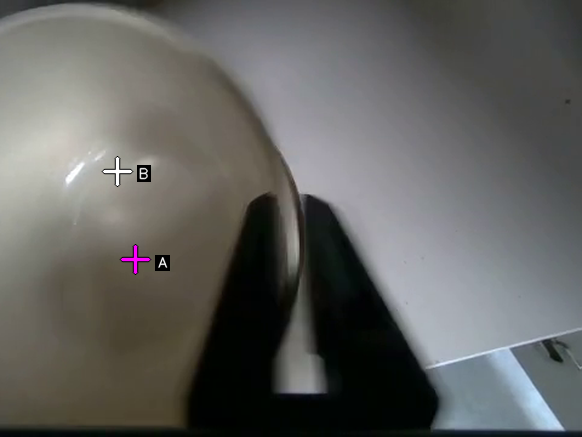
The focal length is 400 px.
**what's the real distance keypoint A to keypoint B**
1.5 in

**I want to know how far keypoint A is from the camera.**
6.4 in

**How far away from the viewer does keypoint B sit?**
6.4 in

